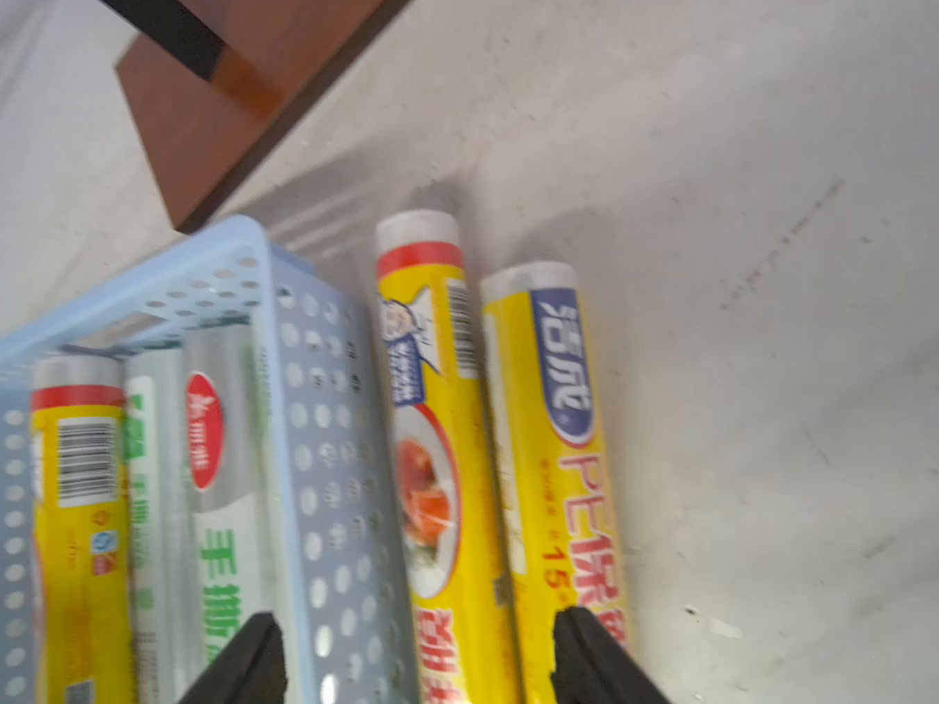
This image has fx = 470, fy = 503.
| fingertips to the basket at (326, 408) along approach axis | 0.11 meters |
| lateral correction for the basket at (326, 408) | Left |
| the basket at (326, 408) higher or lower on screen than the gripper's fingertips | Higher |
